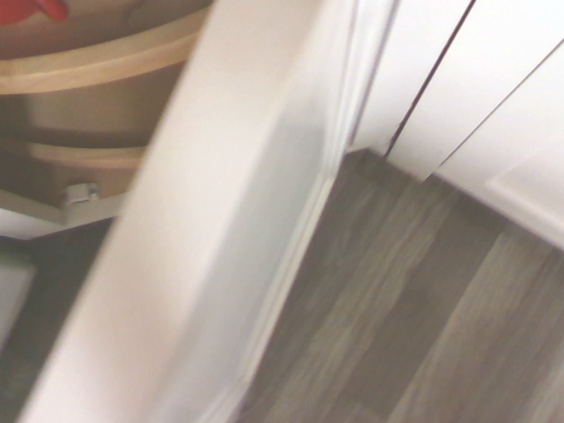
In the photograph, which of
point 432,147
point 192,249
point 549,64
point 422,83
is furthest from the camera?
point 432,147

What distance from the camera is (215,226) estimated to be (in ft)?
0.467

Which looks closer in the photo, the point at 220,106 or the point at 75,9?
the point at 220,106

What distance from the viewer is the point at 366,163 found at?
0.925 metres

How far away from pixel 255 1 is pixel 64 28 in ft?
1.319

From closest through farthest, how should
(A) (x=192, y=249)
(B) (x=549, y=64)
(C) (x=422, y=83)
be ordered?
(A) (x=192, y=249) < (B) (x=549, y=64) < (C) (x=422, y=83)

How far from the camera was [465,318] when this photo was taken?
2.970 ft

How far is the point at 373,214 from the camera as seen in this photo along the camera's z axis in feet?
3.017

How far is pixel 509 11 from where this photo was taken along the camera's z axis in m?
0.447

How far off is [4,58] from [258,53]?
1.381 ft

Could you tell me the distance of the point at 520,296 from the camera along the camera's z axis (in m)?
0.905

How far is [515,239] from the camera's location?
35.84 inches

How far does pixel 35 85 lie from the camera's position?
1.654 ft

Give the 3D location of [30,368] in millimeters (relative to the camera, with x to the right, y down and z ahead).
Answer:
(-301, 189, 918)

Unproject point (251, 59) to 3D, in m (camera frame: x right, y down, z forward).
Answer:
(-0.006, -0.029, 0.145)

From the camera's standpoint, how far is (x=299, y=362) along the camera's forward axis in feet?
2.982

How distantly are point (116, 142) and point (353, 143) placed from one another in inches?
10.80

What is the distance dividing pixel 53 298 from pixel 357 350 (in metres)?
0.372

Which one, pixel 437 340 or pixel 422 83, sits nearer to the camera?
pixel 422 83

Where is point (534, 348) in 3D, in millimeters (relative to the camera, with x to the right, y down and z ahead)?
(298, 162, 899)

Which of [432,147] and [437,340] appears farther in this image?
[437,340]

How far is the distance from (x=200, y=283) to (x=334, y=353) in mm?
785

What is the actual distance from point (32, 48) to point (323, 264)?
1.602 feet
